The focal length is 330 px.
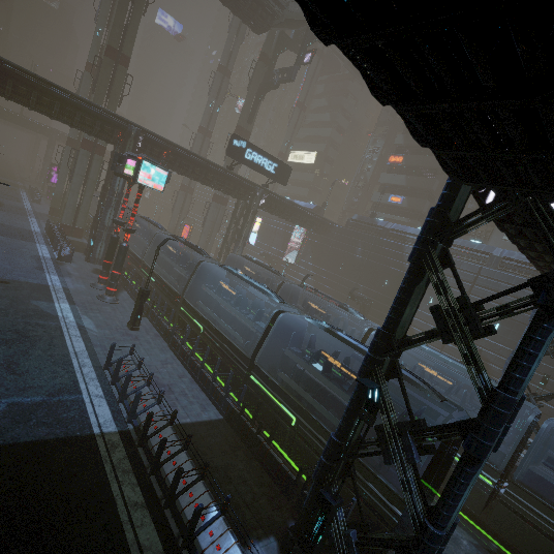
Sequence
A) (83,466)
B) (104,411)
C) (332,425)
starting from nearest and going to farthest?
(83,466)
(104,411)
(332,425)

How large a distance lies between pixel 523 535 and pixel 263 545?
35.7 feet

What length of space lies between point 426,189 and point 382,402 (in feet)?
151

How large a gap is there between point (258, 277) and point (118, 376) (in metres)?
16.2

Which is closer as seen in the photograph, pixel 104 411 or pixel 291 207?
pixel 104 411

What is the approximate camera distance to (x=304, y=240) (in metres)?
48.4

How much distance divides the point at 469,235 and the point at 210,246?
35.3 m

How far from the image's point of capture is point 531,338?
584 cm

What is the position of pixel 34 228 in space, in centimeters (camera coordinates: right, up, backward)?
(-2439, 476, -3318)

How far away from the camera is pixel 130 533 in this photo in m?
7.68

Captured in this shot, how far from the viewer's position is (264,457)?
11644 millimetres

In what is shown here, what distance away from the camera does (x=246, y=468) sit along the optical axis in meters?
11.3

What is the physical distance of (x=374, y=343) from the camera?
7856mm

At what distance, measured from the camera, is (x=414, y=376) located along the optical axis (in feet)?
36.4

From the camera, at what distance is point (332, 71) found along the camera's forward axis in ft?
215

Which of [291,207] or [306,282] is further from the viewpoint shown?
[306,282]

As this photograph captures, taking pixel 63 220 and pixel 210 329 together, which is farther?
pixel 63 220

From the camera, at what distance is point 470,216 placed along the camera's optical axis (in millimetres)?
7065

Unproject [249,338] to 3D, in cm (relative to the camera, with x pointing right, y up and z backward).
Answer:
(-158, -355, -1873)

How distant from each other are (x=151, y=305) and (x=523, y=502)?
2162 centimetres

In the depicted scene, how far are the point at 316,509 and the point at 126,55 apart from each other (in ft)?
135

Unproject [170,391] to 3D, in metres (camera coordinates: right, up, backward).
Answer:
(-4.68, -5.01, -14.15)

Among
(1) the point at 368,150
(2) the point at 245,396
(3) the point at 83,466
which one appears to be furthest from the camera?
(1) the point at 368,150
